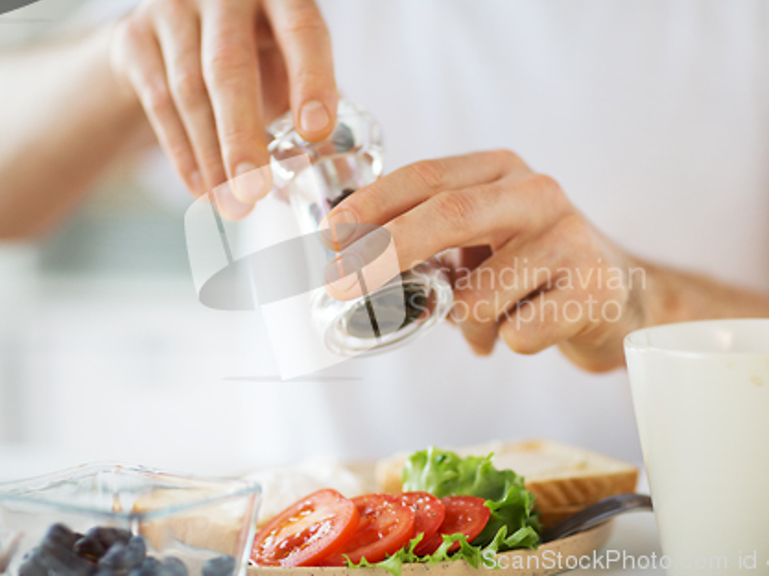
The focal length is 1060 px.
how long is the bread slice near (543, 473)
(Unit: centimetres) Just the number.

13.0

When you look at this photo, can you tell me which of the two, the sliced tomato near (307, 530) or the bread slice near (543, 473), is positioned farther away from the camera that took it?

bread slice

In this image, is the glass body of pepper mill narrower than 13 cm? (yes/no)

yes

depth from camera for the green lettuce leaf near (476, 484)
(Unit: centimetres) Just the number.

47.7

